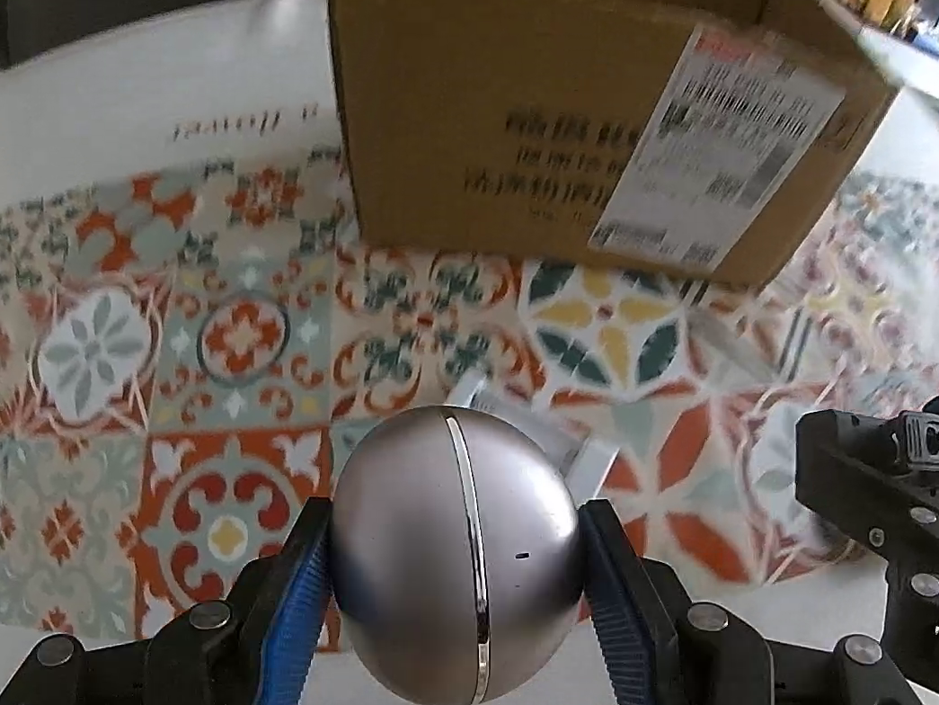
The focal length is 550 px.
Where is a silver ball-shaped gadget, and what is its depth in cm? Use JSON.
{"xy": [456, 554], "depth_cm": 9.6}
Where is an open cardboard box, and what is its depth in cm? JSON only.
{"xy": [599, 122], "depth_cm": 20.4}
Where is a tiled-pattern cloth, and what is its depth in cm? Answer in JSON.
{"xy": [105, 347], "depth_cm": 26.0}
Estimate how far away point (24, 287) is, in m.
0.28
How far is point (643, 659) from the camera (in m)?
0.07
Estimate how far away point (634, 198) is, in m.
0.24
